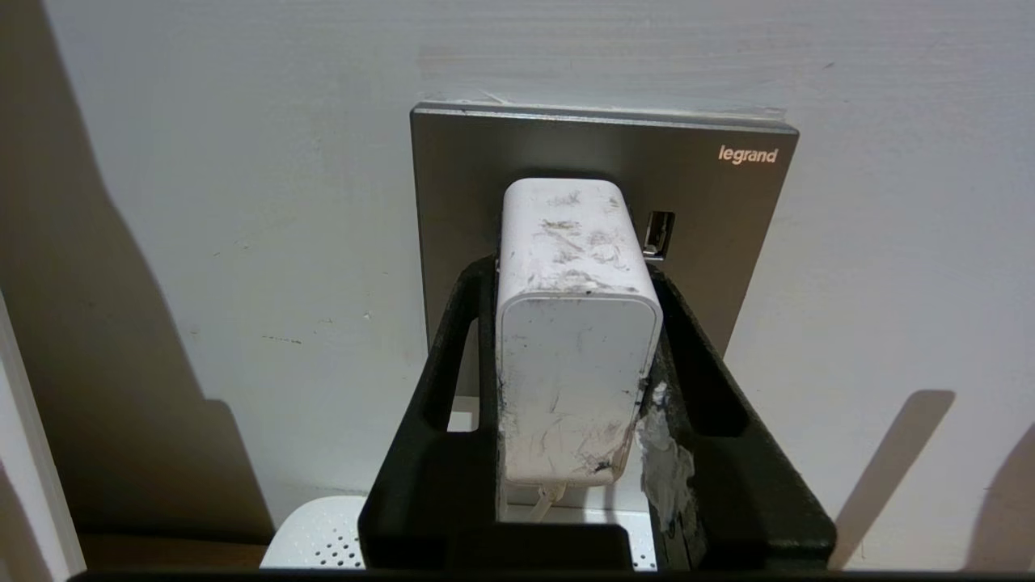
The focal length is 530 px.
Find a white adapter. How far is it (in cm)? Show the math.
Pixel: (579, 322)
Edge pixels: (496, 344), (656, 350)
Apparent span = sqrt((656 - 496)^2 + (350 - 344)^2) = 160 px
Physical span: about 2.9 cm
Distance from the camera = focal length * physical span / apparent span = 530 * 2.9 / 160 = 9.6 cm
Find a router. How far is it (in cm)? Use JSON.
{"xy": [323, 533], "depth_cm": 21.1}
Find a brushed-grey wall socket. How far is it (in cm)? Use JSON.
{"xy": [711, 209], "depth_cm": 13.1}
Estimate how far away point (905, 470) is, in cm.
18.6
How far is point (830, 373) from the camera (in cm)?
16.6
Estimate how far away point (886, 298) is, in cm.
15.0
